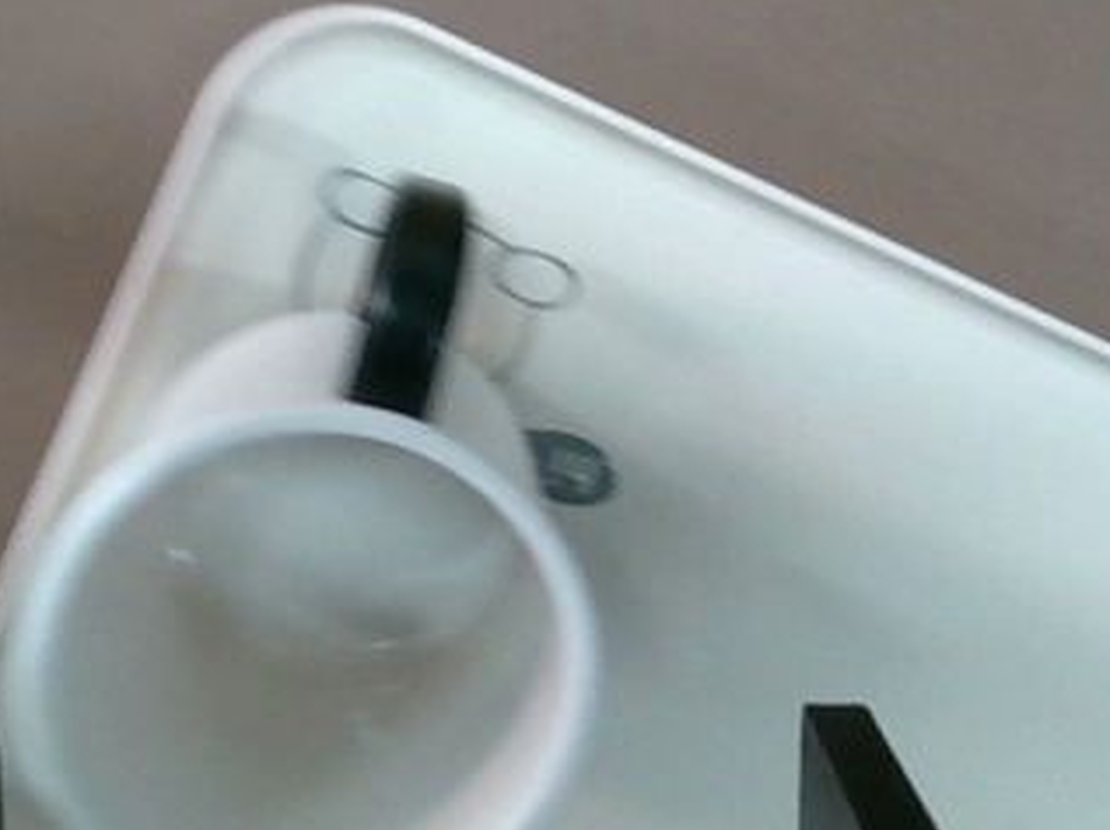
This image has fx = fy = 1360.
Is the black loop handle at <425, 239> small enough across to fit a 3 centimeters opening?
Yes.
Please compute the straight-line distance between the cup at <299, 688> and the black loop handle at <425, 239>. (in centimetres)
10.6
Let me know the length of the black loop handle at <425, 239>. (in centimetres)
4.9
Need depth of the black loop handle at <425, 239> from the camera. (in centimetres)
28.5
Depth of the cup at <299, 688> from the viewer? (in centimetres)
30.3
